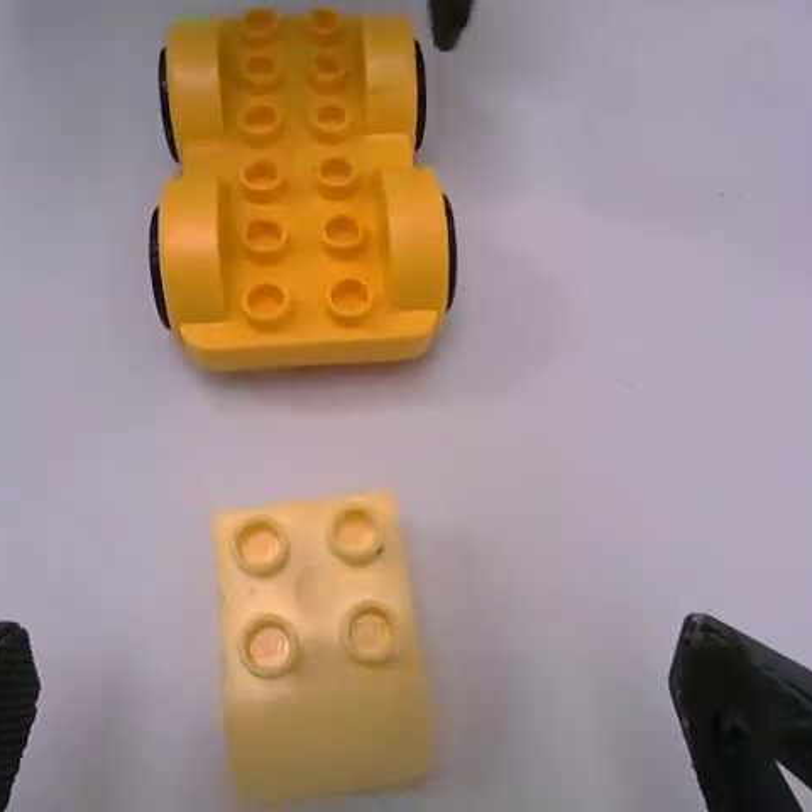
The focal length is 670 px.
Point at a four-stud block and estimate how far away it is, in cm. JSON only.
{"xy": [322, 653], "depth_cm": 10.5}
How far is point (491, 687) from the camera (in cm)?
12.3
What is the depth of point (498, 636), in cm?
12.6
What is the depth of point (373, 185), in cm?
14.1
